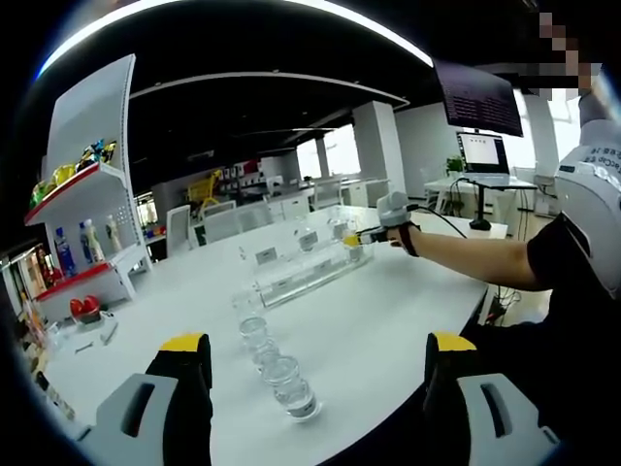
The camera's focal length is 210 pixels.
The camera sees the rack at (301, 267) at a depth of 49 cm.
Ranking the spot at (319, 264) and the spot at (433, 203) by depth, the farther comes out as the spot at (433, 203).
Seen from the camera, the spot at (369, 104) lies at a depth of 387 cm.
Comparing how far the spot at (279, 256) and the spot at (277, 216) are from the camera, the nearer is the spot at (279, 256).
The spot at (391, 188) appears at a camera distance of 433 cm.
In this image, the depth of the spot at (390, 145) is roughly 416 cm.
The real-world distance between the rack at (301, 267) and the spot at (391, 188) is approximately 436 cm.
